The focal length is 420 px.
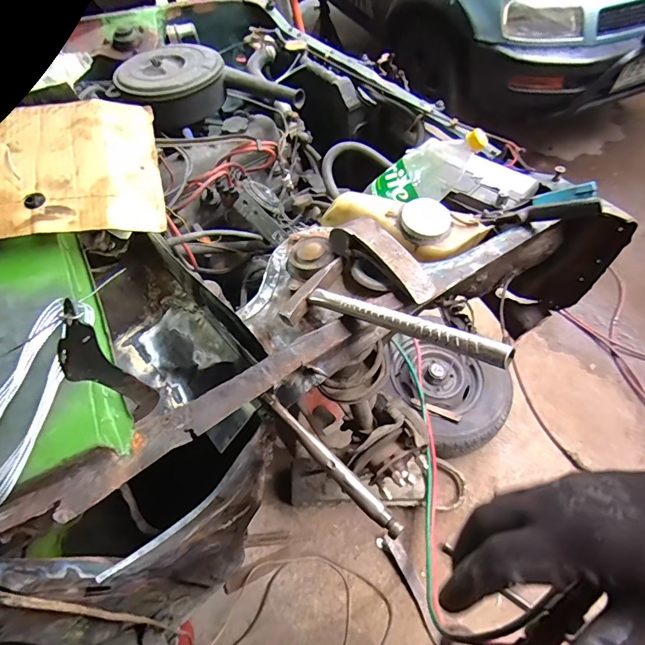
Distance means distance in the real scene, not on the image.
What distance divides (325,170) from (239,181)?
0.620 feet

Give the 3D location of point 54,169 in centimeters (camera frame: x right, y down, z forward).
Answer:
(-32.7, -18.6, 50.7)

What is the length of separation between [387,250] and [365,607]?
1.10 meters

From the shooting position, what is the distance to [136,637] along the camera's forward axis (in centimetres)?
64.6

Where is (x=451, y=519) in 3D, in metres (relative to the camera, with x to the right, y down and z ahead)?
(0.408, 0.622, 1.314)

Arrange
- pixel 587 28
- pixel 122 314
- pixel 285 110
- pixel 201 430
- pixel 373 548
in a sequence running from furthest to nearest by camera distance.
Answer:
pixel 587 28
pixel 373 548
pixel 285 110
pixel 122 314
pixel 201 430

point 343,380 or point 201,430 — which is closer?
point 201,430

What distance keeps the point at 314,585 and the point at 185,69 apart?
1.39m

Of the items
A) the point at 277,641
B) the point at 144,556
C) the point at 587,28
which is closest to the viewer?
the point at 144,556

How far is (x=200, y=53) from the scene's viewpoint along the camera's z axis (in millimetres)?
966

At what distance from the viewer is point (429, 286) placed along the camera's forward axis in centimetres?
52.8

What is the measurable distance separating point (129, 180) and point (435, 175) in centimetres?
47.7

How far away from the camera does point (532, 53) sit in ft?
6.34

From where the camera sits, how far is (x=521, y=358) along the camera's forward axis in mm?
1730

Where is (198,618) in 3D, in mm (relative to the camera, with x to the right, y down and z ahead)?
(-364, 869, 1222)

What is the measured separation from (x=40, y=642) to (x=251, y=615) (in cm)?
89.4

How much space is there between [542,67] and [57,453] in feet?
8.14

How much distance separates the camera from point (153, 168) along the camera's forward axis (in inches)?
21.67

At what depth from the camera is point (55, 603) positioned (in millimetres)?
404

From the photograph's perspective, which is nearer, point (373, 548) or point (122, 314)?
point (122, 314)

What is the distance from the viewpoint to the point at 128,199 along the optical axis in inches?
20.51

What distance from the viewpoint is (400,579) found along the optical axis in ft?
4.03

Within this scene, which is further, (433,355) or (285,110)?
(433,355)
